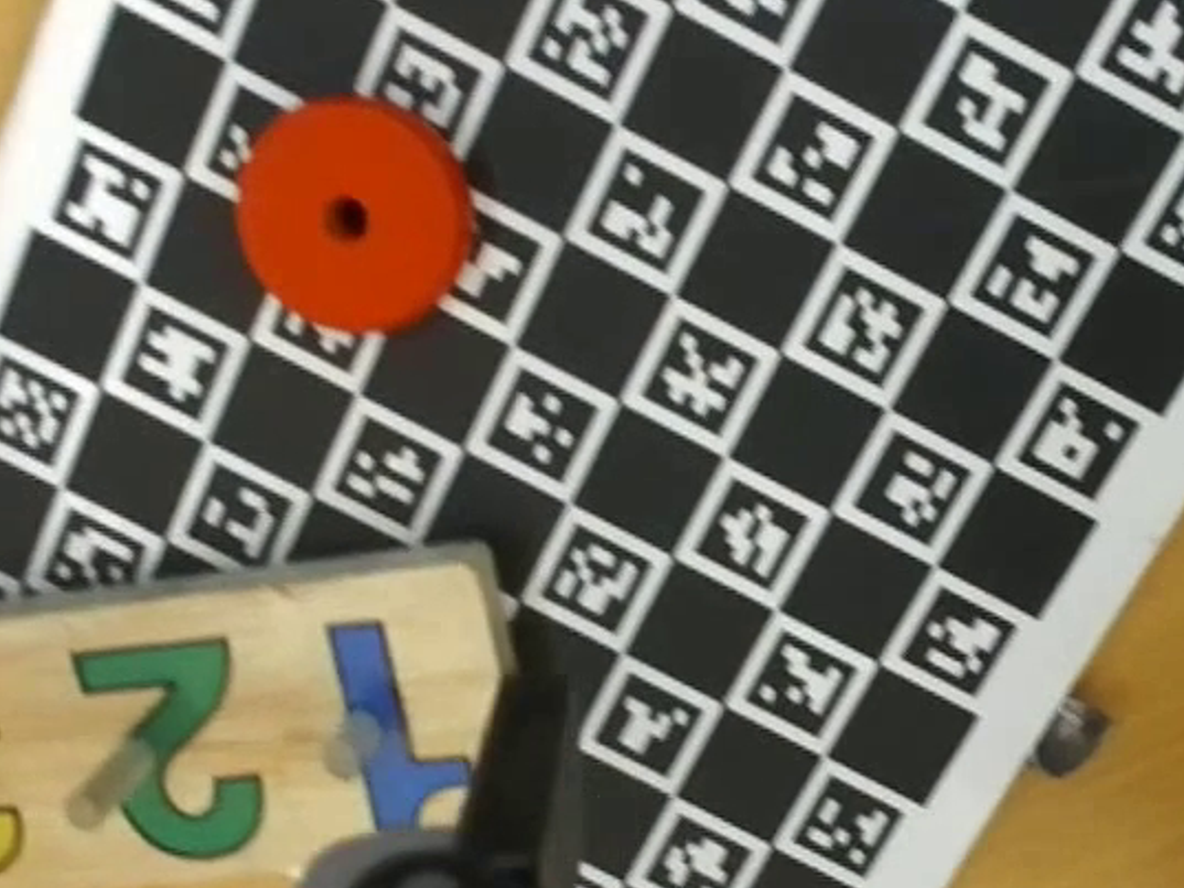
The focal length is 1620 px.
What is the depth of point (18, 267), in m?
0.271
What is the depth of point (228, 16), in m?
0.257
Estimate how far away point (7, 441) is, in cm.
27.9
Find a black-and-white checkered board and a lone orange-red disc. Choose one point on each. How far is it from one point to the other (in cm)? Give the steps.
Black-and-white checkered board: pixel (814, 155), depth ≈ 25.6 cm
Lone orange-red disc: pixel (393, 219), depth ≈ 25.4 cm
Difference in the image plane ≈ 6.7 cm
Depth difference = 25.6 − 25.4 = 0.2 cm
Total distance = √(difference in the image plane² + depth difference²) = √(6.7² + 0.2²) = 6.7 cm
